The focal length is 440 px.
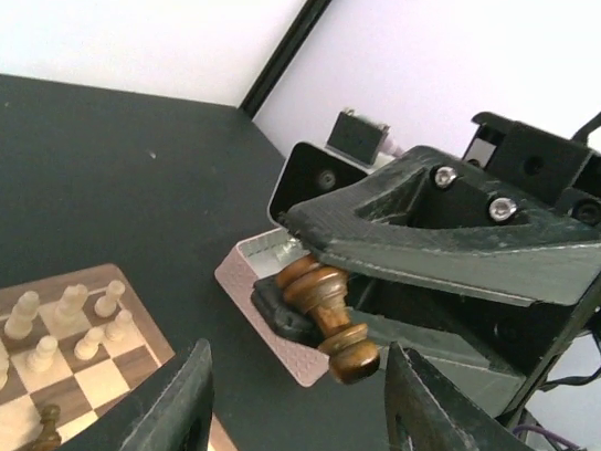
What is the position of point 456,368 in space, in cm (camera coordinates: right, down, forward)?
(4.1, 3.7, 11.3)

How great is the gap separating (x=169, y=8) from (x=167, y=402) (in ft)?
2.277

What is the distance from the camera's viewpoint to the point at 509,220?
0.120 meters

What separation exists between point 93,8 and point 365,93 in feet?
1.519

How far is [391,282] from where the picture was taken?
0.145 m

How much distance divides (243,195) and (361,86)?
0.323 meters

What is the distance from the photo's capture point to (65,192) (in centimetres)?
45.8

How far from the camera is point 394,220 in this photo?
0.442 feet

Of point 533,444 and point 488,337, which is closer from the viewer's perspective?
point 488,337

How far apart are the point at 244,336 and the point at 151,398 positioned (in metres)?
0.413

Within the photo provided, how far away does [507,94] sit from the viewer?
672 millimetres

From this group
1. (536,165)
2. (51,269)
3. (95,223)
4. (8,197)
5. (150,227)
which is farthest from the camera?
(150,227)

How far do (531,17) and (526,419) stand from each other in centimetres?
62.2

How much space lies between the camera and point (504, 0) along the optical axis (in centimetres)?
65.8

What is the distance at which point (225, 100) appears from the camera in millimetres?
890

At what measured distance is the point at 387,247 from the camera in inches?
3.65

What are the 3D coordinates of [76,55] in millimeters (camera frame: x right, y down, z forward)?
(-316, -240, 603)

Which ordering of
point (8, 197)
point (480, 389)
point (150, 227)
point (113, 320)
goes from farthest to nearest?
point (150, 227) > point (8, 197) > point (113, 320) > point (480, 389)

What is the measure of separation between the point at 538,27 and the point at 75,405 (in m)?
0.744

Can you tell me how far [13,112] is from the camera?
49.6cm

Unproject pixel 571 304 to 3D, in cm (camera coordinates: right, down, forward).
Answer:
(7.4, 2.1, 11.7)

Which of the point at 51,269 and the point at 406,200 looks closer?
the point at 406,200

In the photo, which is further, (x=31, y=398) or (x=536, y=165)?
(x=31, y=398)
